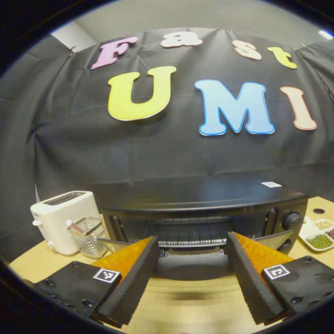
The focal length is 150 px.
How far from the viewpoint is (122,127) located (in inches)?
24.56

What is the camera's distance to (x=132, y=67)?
63.5 centimetres

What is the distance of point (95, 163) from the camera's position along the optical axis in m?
0.646

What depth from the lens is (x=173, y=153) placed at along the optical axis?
24.42 inches

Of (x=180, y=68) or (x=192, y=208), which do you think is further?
(x=180, y=68)

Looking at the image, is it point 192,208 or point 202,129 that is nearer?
point 192,208

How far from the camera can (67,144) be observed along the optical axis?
0.646m

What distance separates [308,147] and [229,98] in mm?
503

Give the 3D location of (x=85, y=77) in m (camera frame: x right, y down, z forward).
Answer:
(-0.534, -0.622, 0.663)

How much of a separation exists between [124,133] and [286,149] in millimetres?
757

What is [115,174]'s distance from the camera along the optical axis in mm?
647

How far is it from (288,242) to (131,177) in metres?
0.618

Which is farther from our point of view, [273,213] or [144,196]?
[144,196]

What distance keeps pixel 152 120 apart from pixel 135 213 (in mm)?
507

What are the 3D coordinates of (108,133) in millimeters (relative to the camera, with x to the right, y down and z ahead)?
(-270, -173, 630)

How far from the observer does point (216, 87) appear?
0.585 meters

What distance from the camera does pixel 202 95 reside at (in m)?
0.592
